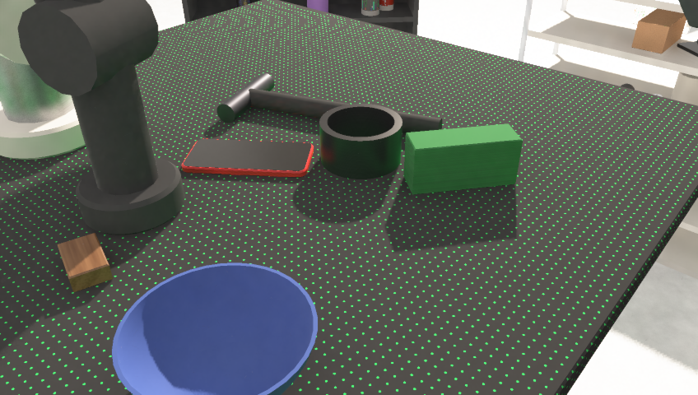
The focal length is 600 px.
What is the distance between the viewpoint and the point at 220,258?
1.808 ft

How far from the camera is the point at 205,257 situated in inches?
21.78

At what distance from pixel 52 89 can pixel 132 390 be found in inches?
18.30

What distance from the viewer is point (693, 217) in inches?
64.32

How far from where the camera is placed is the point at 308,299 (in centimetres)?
43.6

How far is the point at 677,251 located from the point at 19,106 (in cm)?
170.4

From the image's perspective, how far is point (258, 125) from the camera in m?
0.774

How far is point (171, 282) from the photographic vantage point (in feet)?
1.494

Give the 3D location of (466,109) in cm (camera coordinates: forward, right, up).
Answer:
(80.6, 15.7, 11.8)

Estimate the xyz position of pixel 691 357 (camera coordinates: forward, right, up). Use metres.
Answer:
(1.428, 0.815, -0.381)

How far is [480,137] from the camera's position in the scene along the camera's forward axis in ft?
2.051

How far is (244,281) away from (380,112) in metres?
0.307

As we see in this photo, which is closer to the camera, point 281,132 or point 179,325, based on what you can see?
point 179,325

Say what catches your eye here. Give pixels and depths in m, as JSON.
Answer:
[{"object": "hammer", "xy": [300, 105], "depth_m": 0.778}, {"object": "phone", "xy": [248, 158], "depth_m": 0.687}, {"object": "block", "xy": [85, 262], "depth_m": 0.521}]

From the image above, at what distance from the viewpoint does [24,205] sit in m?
0.627

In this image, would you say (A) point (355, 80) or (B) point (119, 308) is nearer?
(B) point (119, 308)

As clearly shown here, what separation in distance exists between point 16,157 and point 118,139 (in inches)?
9.28

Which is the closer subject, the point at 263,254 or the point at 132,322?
the point at 132,322
